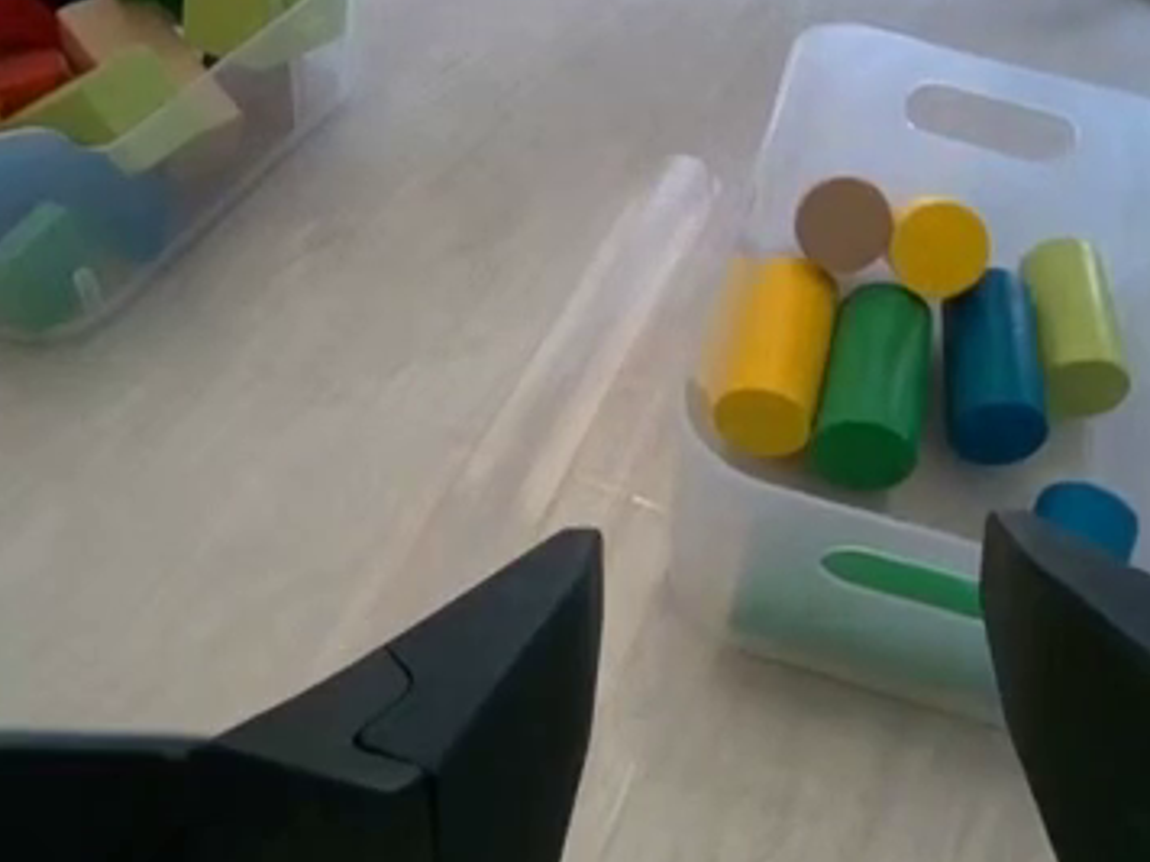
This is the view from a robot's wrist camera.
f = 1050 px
[request] Would the centre of the photo get closer to the yellow block at x=767, y=347 if the yellow block at x=767, y=347 were nudged slightly rightward?
[reply] no
[request] One statement says the yellow block at x=767, y=347 is right of the image centre; another says it is left. Which should be accepted, the first or the second?
[reply] the first
